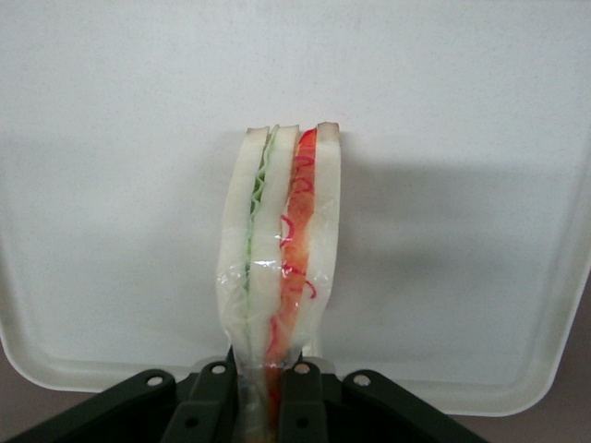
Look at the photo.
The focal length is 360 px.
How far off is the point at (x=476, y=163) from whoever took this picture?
8.0 inches
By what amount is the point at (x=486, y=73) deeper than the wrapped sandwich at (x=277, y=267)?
2.2 inches
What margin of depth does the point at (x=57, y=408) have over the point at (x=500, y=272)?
2.3 inches
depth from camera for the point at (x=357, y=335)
9.6 inches
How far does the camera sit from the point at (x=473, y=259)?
8.7 inches
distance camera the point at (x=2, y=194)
8.8 inches
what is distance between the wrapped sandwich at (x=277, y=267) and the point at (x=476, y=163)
5.5 inches
